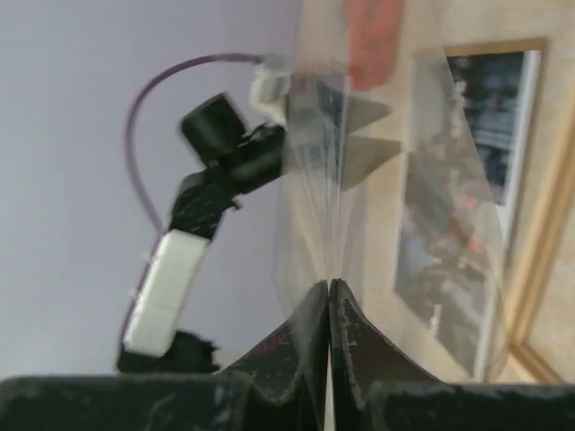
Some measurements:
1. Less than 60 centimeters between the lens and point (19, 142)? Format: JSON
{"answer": false}
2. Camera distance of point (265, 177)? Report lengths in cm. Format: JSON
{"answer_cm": 55.9}
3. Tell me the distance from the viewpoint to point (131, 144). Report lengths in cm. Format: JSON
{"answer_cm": 89.2}
